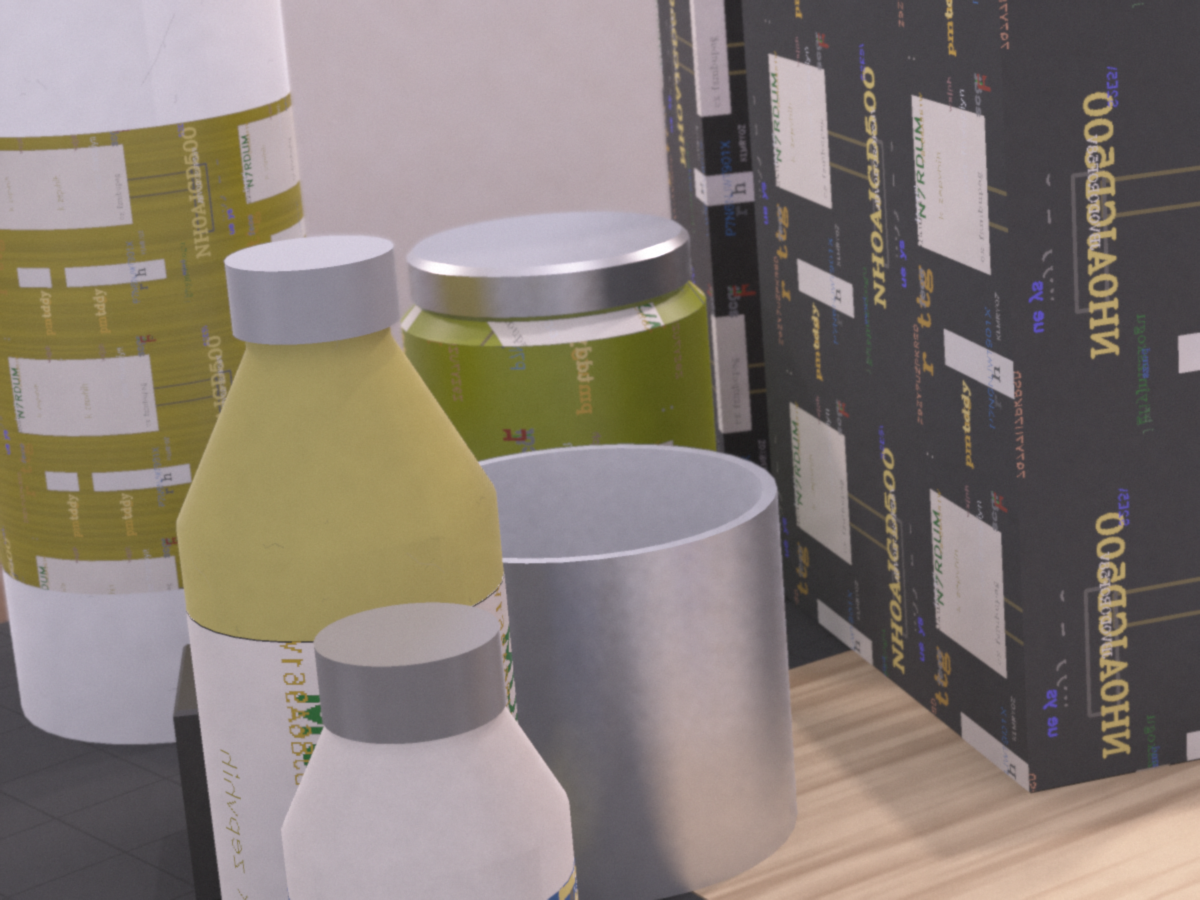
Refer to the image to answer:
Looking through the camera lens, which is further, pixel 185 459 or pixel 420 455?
pixel 185 459

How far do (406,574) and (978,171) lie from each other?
0.18 meters

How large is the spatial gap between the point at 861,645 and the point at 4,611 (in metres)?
2.35

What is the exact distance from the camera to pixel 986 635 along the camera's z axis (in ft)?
2.04

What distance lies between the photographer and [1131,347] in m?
0.59

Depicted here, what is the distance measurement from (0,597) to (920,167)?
2491mm

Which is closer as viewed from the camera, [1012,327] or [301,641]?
[301,641]

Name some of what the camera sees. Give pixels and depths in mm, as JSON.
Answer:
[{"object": "mug", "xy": [651, 658], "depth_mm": 560}]

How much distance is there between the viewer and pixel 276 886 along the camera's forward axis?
0.49 meters

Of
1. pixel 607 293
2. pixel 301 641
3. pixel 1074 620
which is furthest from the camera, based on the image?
pixel 607 293

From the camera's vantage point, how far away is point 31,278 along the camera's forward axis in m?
0.66

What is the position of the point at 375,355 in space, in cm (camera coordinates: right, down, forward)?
(-3.9, -1.7, 47.8)

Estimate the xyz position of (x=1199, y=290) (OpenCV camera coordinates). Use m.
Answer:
(0.131, -0.035, 0.593)

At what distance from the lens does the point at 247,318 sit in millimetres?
474

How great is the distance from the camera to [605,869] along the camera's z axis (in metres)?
0.57

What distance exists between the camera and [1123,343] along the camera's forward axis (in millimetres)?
591

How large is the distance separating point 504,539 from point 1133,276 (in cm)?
15.6

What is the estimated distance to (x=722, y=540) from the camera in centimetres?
56.4
